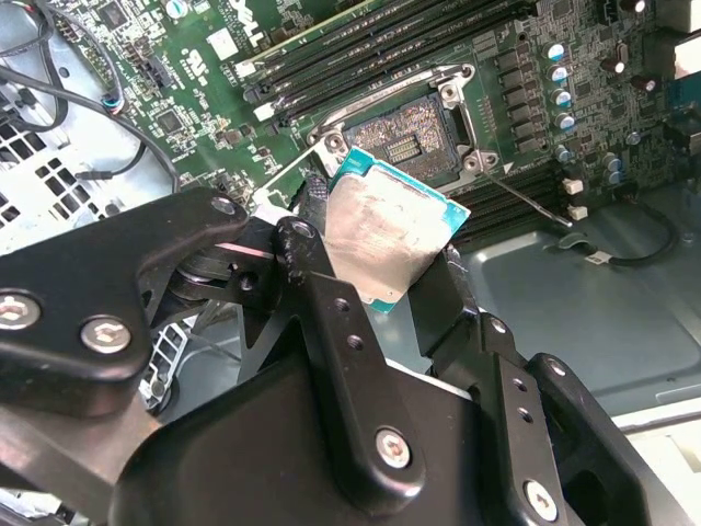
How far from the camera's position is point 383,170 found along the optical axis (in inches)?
5.24

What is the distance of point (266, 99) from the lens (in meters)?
0.241

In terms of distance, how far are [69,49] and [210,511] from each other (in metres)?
0.286

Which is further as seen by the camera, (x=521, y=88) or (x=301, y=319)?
(x=521, y=88)

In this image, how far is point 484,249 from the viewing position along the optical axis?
0.306 m

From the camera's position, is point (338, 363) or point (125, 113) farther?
point (125, 113)

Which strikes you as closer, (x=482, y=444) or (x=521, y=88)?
(x=482, y=444)

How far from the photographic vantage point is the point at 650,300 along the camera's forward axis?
0.225 m

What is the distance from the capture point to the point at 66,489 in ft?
0.180

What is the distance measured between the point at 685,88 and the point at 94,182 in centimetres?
36.1

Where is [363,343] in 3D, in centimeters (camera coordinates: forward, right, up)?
(8.0, 0.3, -1.5)

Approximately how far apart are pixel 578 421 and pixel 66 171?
0.313m

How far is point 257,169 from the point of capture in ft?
0.900

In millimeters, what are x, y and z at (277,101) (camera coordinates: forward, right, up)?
(239, -39, 88)

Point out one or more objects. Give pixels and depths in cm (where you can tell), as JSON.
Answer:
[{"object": "cpu", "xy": [377, 231], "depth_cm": 14.1}, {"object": "thin locking lever", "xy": [541, 209]}]

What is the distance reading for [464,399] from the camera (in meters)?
0.091

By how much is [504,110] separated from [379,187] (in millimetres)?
154

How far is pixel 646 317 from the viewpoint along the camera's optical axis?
0.719 feet
